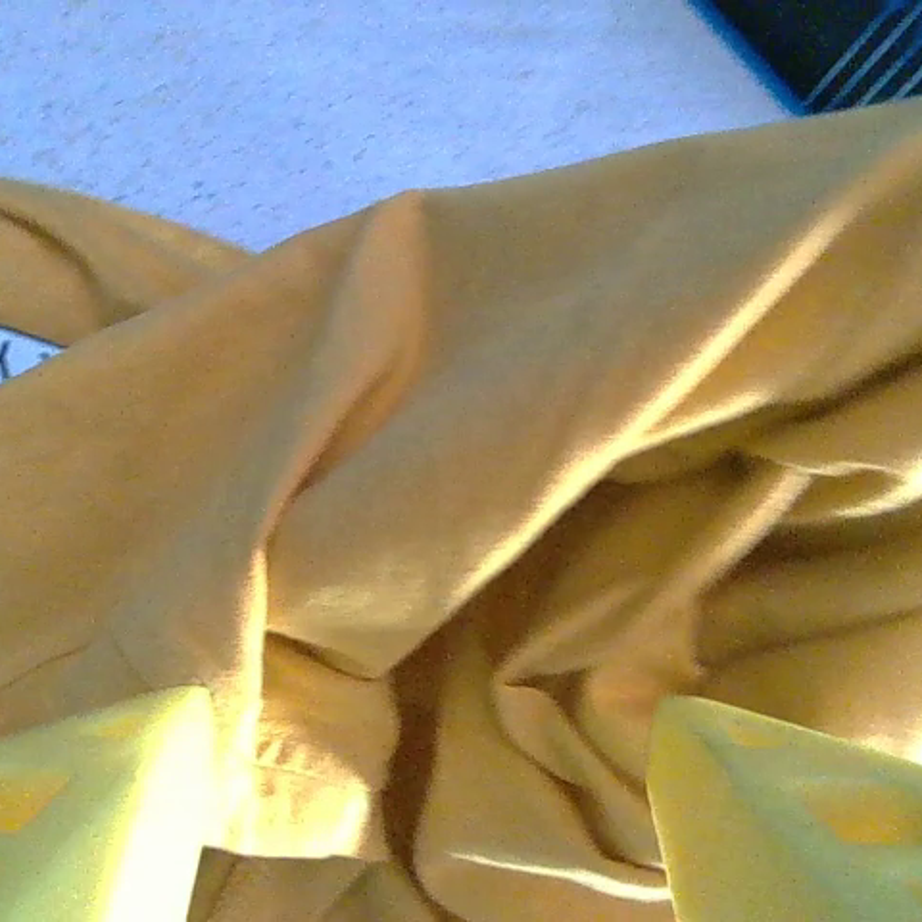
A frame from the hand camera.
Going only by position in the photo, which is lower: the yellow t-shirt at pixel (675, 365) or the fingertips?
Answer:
the fingertips
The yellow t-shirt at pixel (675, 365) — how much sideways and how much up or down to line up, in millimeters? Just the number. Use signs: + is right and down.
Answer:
36, -35
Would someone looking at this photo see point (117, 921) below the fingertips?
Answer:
yes
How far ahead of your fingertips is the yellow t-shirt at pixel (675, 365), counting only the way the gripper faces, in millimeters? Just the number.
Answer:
38
